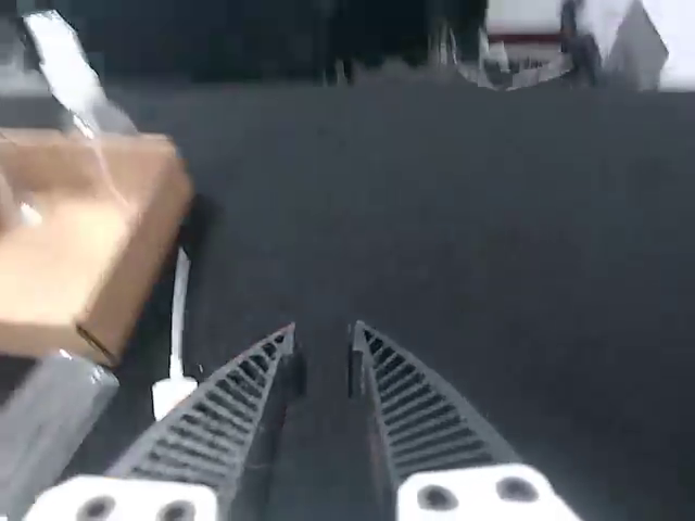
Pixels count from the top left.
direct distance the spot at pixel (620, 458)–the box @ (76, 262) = 14.1 in
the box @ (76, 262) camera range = 13.9 in
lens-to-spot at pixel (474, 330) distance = 11.5 in
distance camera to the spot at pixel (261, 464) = 3.9 in
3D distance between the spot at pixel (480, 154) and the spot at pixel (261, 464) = 12.8 in
